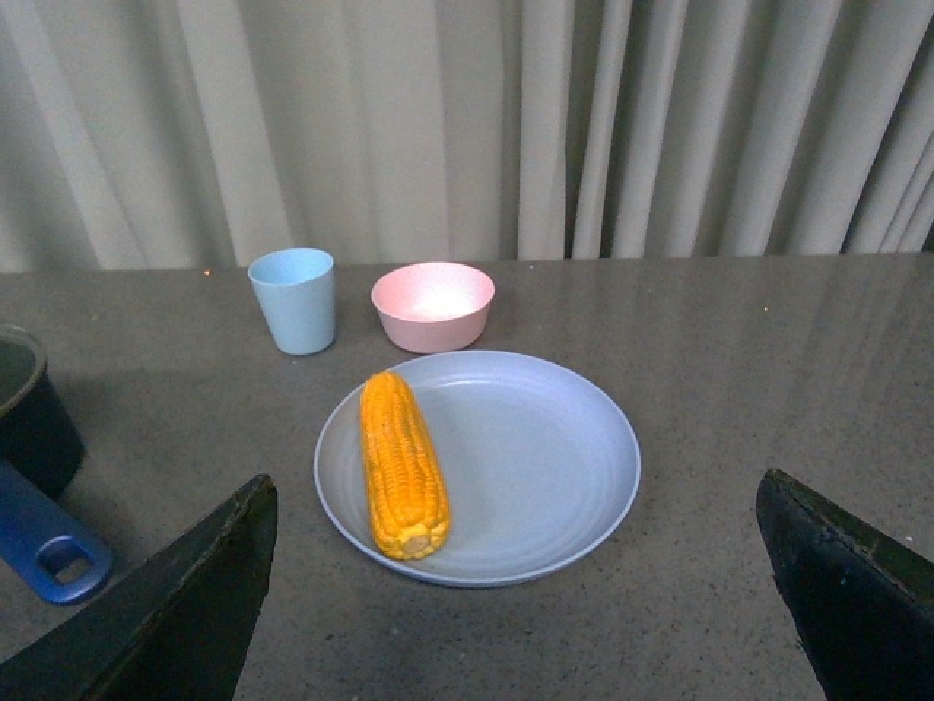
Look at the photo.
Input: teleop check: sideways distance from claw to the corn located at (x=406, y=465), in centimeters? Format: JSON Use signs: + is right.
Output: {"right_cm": -4.6}
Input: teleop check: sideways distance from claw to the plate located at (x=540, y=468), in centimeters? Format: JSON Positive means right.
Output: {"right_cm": 4.3}
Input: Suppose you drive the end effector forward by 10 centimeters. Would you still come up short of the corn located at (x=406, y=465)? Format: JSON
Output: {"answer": true}
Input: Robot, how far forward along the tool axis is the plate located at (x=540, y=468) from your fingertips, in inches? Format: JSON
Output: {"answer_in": 9.5}
